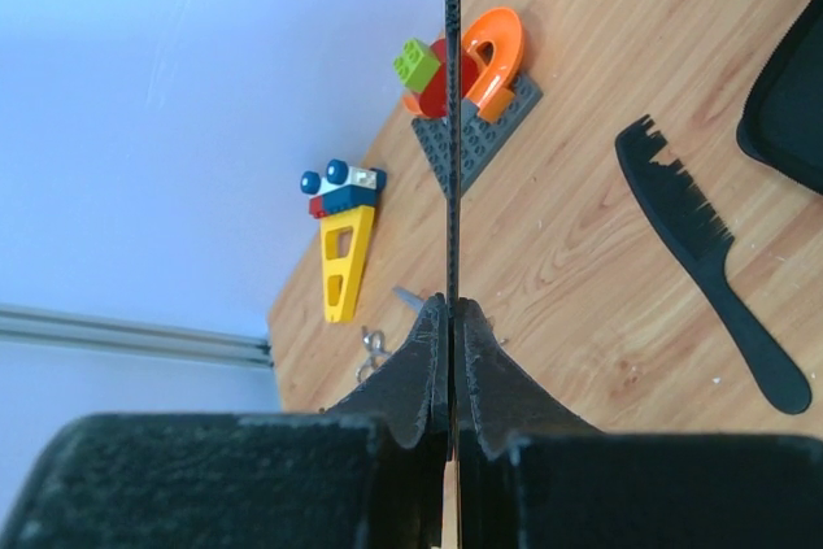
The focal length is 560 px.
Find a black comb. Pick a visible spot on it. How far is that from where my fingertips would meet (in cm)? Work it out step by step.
Where the fingertips would meet: at (453, 309), depth ≈ 14.9 cm
Black comb: at (684, 218), depth ≈ 33.6 cm
Forward = object depth - fingertip depth = 33.6 - 14.9 = 18.7 cm
Right of the fingertips ≈ 13.7 cm
Down from the fingertips ≈ -3.2 cm
Total distance = sqrt(forward^2 + right^2 + down^2) = sqrt(18.7^2 + 13.7^2 + (-3.2)^2) = 23.4 cm
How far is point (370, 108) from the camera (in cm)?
65.0
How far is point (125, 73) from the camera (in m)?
0.531
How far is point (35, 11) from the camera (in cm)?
47.3
